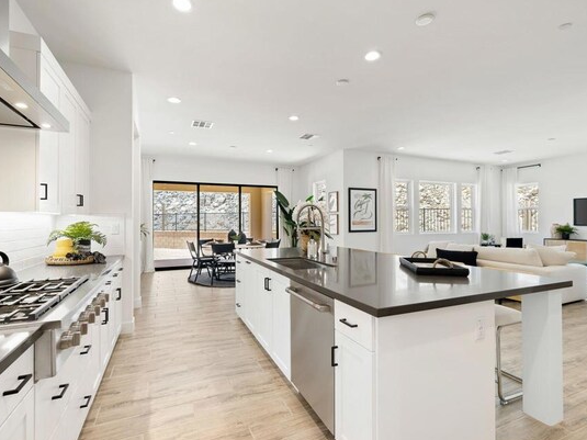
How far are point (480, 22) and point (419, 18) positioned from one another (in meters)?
0.52

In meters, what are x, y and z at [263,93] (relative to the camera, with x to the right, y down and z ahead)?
(-0.40, -1.67, 4.02)

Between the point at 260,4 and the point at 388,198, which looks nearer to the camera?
the point at 260,4

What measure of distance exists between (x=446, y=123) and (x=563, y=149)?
13.9 feet

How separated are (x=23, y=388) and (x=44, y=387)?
183 millimetres

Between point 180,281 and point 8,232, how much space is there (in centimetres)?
449

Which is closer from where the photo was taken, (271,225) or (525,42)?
(525,42)

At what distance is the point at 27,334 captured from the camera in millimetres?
1032

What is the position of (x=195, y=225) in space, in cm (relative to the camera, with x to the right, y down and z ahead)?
(-273, 16, 839)

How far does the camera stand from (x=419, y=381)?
1.39 metres

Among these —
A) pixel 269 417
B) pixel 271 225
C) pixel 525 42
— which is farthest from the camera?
pixel 271 225

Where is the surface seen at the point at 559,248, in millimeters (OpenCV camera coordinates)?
(4116, 446, 4799)

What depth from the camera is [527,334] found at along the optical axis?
187 centimetres

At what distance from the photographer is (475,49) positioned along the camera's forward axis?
3013 millimetres

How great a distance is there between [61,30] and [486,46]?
3.87 m

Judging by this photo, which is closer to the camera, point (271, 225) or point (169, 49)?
point (169, 49)

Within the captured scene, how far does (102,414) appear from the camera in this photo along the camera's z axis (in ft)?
6.45

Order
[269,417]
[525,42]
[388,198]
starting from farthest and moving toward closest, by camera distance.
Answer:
[388,198], [525,42], [269,417]

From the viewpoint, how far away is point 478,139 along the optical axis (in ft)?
21.0

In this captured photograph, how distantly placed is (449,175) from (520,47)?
631 centimetres

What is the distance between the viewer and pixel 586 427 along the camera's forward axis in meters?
1.89

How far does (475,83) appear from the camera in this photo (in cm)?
378

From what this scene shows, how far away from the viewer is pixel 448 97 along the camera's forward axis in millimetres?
4187
